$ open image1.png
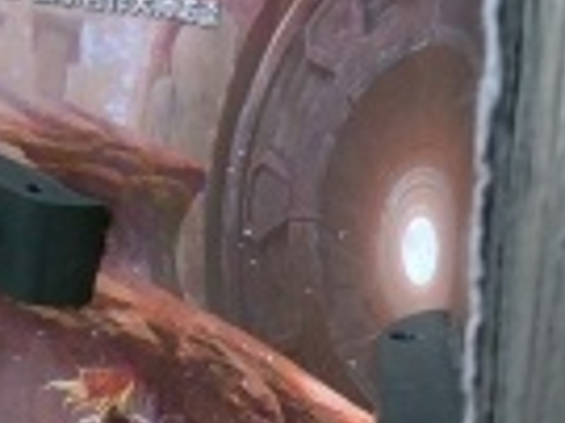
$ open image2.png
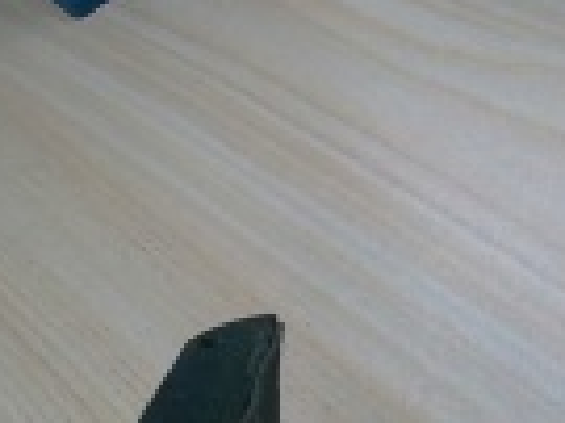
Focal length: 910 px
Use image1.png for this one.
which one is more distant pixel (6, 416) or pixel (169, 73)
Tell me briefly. Of pixel (6, 416) and pixel (169, 73), the one farther from the camera is pixel (6, 416).
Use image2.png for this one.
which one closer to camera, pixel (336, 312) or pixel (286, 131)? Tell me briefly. Of pixel (286, 131) and pixel (336, 312), the one nearer the lens is pixel (336, 312).
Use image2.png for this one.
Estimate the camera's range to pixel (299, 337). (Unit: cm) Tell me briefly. The estimated depth of pixel (299, 337) from the camera is 16.9 centimeters.
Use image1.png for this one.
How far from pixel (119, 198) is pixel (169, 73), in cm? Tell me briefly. In the real scene, pixel (169, 73) and pixel (119, 198) are separated by 2.9 centimeters, point to point.
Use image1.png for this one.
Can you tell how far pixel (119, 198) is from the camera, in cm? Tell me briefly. Looking through the camera, pixel (119, 198) is about 16.7 centimeters away.
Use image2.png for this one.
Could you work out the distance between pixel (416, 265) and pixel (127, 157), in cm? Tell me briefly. In the real scene, pixel (416, 265) and pixel (127, 157) are separated by 7.7 centimeters, point to point.
